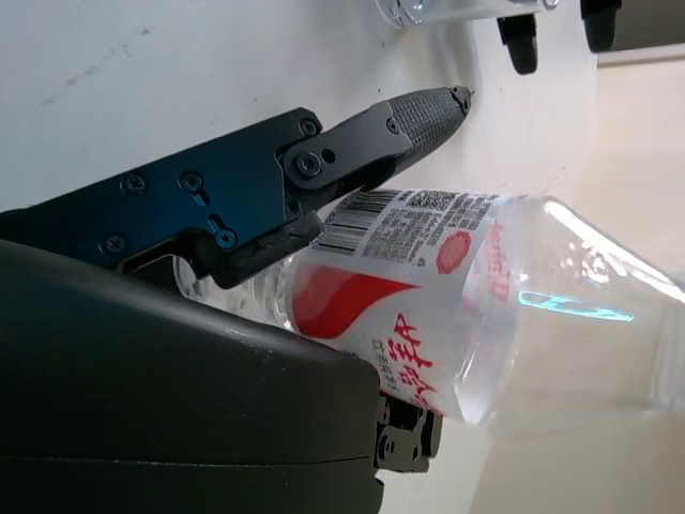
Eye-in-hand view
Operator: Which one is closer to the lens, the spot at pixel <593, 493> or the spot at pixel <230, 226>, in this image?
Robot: The spot at pixel <230, 226> is in front.
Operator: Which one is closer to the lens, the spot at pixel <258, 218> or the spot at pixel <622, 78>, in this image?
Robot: The spot at pixel <258, 218> is in front.
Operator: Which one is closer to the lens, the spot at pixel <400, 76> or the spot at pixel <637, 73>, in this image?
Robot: The spot at pixel <400, 76> is in front.
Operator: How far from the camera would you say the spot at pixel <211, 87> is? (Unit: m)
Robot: That's 0.154m.
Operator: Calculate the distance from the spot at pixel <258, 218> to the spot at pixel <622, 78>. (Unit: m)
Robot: I get 1.194m.
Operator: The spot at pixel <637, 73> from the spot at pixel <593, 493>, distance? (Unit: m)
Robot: Roughly 0.916m in a straight line.
